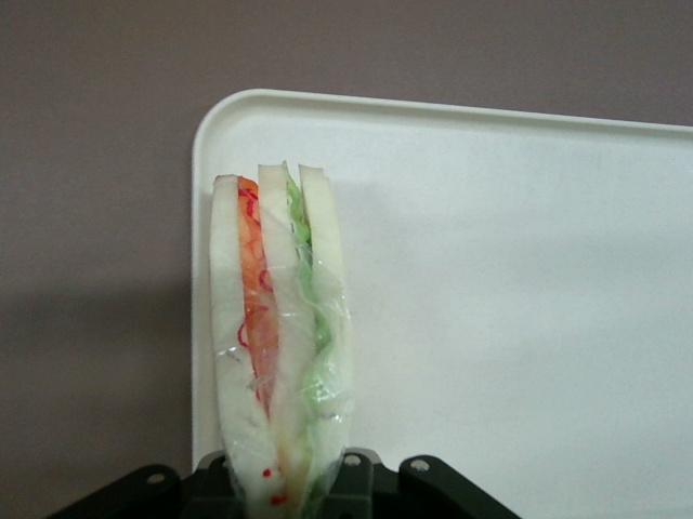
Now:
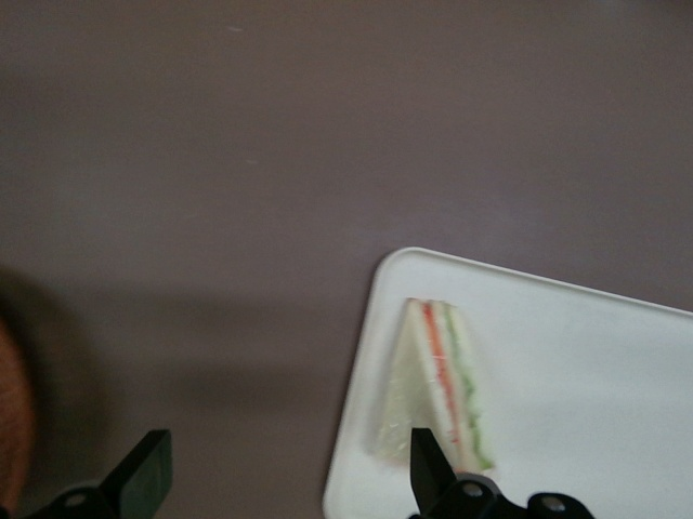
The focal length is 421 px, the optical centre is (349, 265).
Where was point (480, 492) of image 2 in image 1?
on the gripper
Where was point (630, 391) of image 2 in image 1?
[628, 268]
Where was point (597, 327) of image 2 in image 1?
[568, 181]
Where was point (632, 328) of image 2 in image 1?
[618, 174]
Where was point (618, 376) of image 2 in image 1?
[609, 250]
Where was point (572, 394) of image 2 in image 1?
[549, 289]
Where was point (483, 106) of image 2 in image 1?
out of view
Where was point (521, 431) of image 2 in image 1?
[485, 361]
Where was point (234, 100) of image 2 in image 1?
out of view
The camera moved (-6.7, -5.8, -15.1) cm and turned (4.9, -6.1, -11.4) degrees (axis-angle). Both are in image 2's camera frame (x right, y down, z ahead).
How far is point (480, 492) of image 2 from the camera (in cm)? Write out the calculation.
In image 1: it moves with the camera, so can't triangulate
Depth ≈ 10.1 cm
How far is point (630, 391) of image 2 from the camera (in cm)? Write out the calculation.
In image 1: (628, 268)
Lens distortion: small
Corrected for the turn = (628, 268) rotated by (-4.9, 6.1, 11.4) degrees = (690, 371)
Disparity in x = 690 - 630 = 60 px
Pixels from centre = 690 - 349 = 341 px
Depth = (focal length * move right - pixels from centre * move ahead) / disparity = (421 * (-6.7) - 341 * (-15.1)) / 60 = (-2820.7 - (-5149.1)) / 60 = 2328.4 / 60 = 38.8 cm
